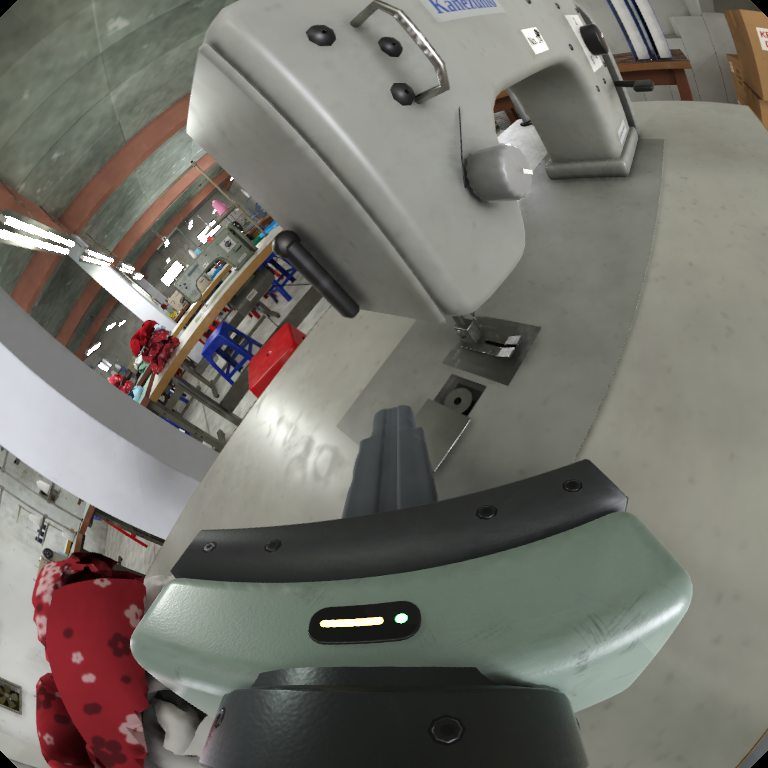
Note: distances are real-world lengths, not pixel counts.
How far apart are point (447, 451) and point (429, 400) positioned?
1.74 inches

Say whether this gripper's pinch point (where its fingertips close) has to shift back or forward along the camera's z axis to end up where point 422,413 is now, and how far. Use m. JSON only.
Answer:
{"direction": "forward", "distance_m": 0.033}

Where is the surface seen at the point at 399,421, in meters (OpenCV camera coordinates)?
(0.008, 0.018, 0.157)

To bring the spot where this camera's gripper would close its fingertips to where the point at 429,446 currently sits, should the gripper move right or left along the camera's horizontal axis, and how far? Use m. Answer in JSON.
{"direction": "right", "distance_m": 0.021}

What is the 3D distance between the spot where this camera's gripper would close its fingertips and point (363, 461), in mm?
62

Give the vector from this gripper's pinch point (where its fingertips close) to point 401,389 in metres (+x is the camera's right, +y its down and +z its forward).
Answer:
(0.006, -0.020, 0.061)

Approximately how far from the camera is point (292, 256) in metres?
0.14

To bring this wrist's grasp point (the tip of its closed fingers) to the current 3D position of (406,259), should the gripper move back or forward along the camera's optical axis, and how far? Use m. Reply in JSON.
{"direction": "back", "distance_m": 0.071}

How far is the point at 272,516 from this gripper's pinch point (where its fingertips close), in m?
0.15

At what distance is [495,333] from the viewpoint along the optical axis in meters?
0.21

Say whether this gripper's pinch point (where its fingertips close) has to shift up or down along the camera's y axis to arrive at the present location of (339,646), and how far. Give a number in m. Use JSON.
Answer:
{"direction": "down", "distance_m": 0.016}

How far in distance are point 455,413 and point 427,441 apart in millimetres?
25

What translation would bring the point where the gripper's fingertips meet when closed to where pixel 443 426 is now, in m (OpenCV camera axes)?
(0.030, 0.003, 0.016)

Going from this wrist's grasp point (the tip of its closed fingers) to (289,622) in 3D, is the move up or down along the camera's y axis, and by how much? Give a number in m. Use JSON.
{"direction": "down", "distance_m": 0.017}

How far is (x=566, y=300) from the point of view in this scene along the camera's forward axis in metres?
0.20

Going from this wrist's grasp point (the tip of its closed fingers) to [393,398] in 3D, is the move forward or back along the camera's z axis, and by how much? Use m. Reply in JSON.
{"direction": "forward", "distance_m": 0.061}

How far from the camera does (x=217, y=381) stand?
3.25 metres

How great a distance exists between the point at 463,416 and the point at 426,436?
0.090ft

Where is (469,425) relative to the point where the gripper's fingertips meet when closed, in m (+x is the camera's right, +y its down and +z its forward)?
(0.045, 0.001, 0.006)

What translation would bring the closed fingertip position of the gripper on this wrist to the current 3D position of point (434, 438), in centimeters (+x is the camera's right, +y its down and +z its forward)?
(2.4, 1.0, 1.5)
